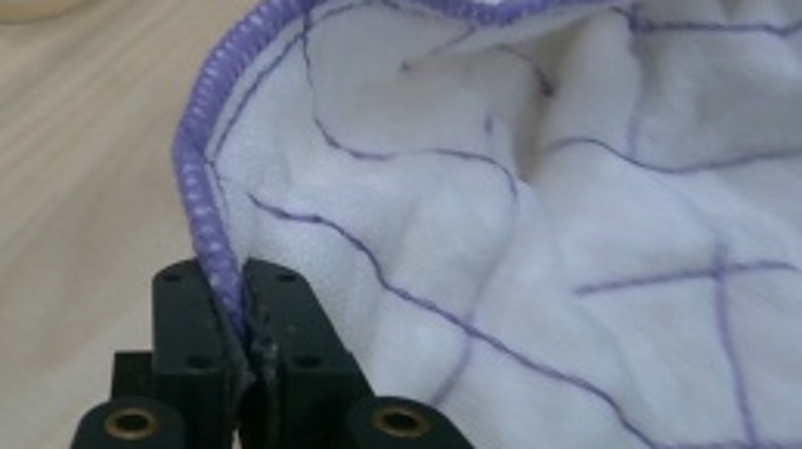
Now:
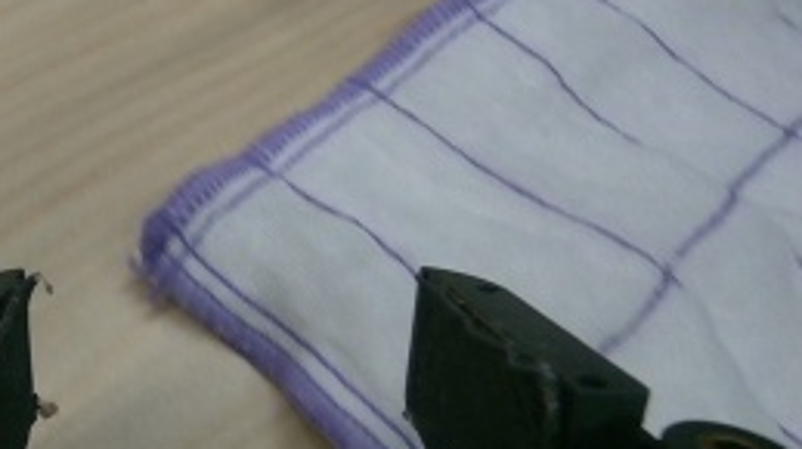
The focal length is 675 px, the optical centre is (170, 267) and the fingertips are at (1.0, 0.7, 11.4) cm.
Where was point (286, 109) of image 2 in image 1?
[80, 149]
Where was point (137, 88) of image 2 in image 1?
out of view
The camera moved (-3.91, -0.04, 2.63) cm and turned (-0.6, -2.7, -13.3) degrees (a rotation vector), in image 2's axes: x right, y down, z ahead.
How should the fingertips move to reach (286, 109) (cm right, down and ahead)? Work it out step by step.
Match in image 1: (80, 149)
Lens distortion: small
Without the rotation = (80, 149) rotated by (0.6, 2.7, 13.3) degrees = (142, 128)
Shift in x = 142 - 286 = -144 px
Pixels from centre = 142 - 170 = -28 px
Depth = (focal length * move right - pixels from centre * move ahead) / shift = (675 * (-3.91) - (-28) * 2.63) / (-144) = (-2639.25 - (-73.64)) / (-144) = -2565.61 / (-144) = 17.8 cm
Right of the camera = (x - centre x) * depth / focal length = (286 - 170) * 17.8 / 675 = 3.1 cm
Down from the camera = (y - centre y) * depth / focal length = (109 - 267) * 17.8 / 675 = -4.2 cm
Offset = (right, down, depth) - fingertips = (3.1, -4.2, 17.8) - (1.0, 0.7, 11.4) = (2.1, -4.9, 6.4) cm
Between the fingers? no
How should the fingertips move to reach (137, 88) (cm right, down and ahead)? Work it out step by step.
Match in image 1: out of view, so can't triangulate
Depth by eye: about 17.8 cm
Right of the camera = (x - centre x) * depth / focal length = (137 - 170) * 17.8 / 675 = -0.9 cm
Down from the camera = (y - centre y) * depth / focal length = (88 - 267) * 17.8 / 675 = -4.7 cm
Offset = (right, down, depth) - fingertips = (-0.9, -4.7, 17.8) - (1.0, 0.7, 11.4) = (-1.9, -5.4, 6.4) cm
Between the fingers? no
